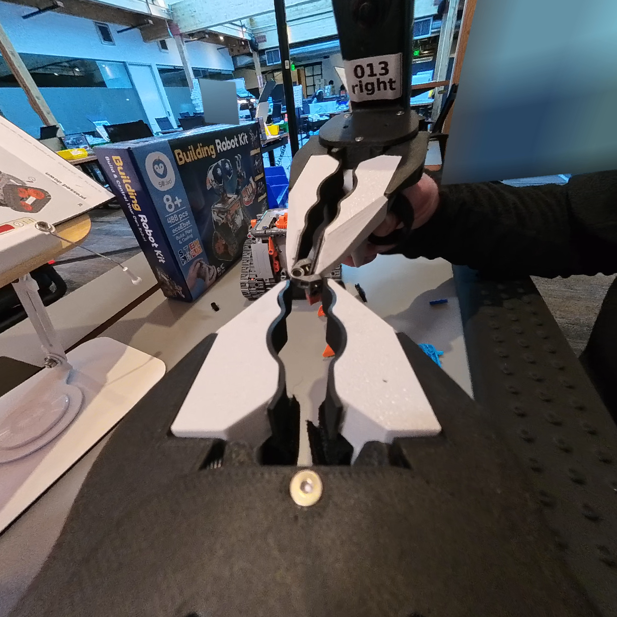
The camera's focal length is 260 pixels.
Of pixel (311, 163) and pixel (208, 401), the one nearer the lens is pixel (208, 401).
Looking through the camera, pixel (90, 453) is about 0.249 m away.
The range from the camera to pixel (49, 33) is 4.683 m.
In the depth comparison of pixel (581, 288) and pixel (80, 334), the closer one is pixel (80, 334).
